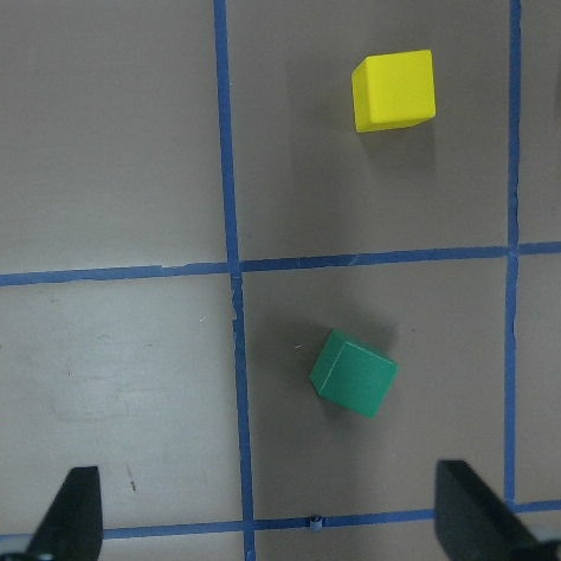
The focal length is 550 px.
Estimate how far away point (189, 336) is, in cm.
48.2
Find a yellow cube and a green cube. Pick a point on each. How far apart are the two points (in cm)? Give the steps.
Yellow cube: pixel (392, 84), depth: about 41.3 cm
Green cube: pixel (353, 376), depth: about 43.7 cm
Offset across the image: about 22.6 cm
Depth offset = 43.7 - 41.3 = 2.4 cm
Total distance = sqrt(offset across the image^2 + depth offset^2) = sqrt(22.6^2 + 2.4^2) = 22.7 cm
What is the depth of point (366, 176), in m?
0.467
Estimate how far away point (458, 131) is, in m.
0.464
